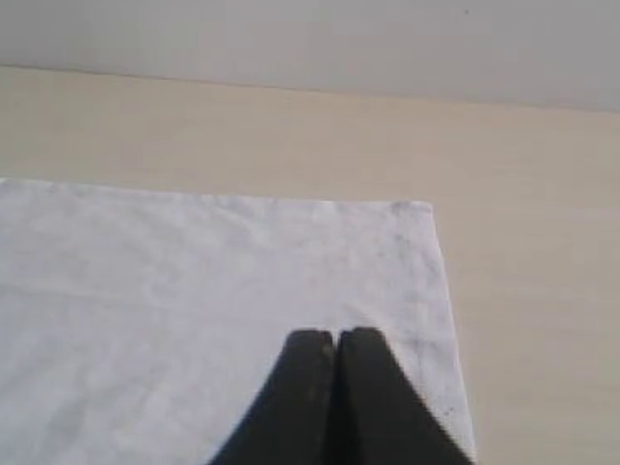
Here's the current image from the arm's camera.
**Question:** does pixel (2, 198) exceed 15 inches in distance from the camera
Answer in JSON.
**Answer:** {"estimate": true}

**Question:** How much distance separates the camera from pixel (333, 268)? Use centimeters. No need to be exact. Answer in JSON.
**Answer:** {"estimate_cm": 48}

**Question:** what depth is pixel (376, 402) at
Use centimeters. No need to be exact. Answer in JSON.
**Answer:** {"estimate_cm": 9}

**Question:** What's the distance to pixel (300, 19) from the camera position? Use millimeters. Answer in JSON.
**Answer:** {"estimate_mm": 651}

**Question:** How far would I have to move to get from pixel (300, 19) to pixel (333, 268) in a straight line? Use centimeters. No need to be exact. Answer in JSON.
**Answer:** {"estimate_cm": 26}

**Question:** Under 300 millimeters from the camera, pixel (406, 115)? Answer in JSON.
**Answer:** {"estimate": false}

